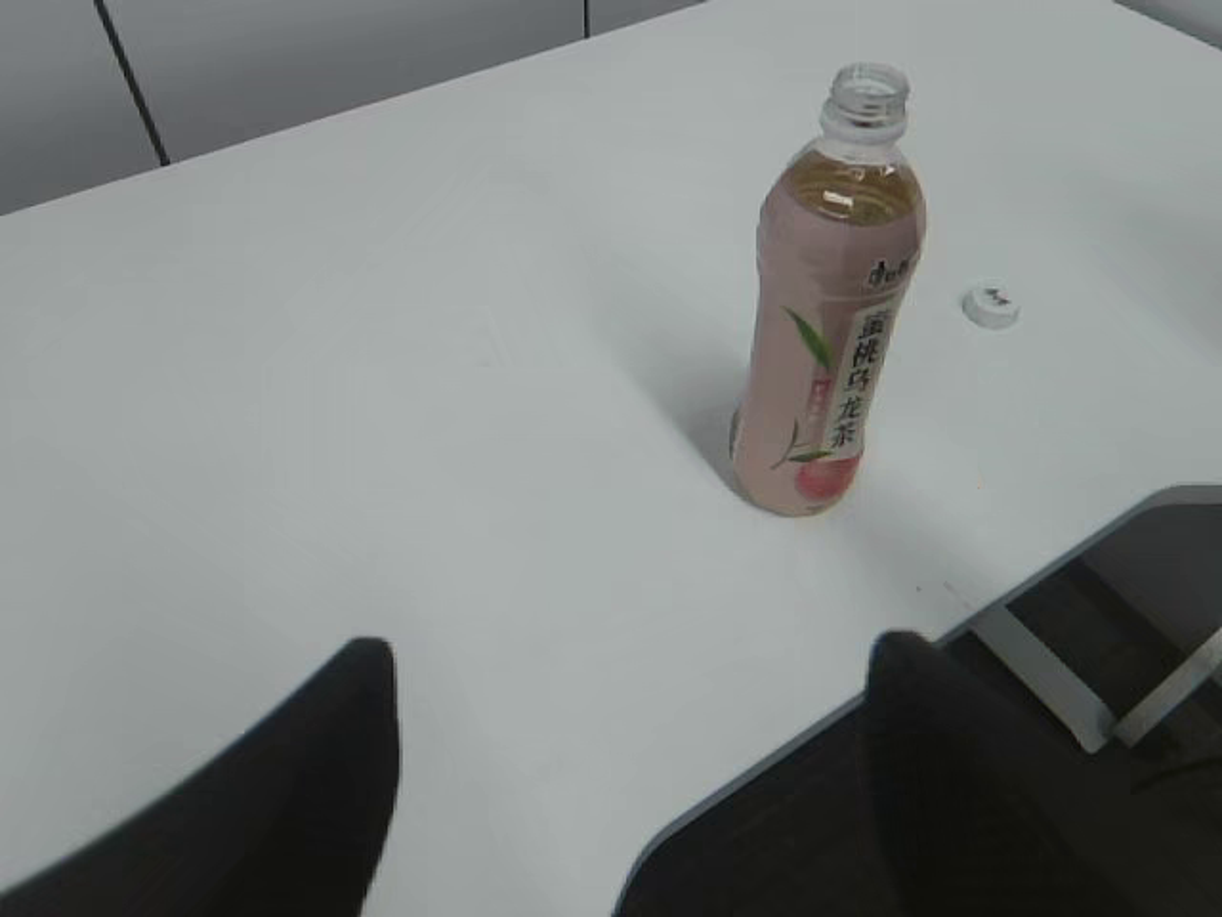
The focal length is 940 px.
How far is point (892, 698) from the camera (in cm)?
10.9
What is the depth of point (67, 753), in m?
0.38
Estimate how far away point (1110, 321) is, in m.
0.54
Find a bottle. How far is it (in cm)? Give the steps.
Pixel: (842, 218)
Edge pixels: (760, 277), (899, 301)
Size in the image = √((899 − 760)² + (301 − 277)²) = 141 px
True size ≈ 5.3 cm
Distance = focal length × true size ÷ size in the image = 940 × 5.3 ÷ 141 = 35.3 cm
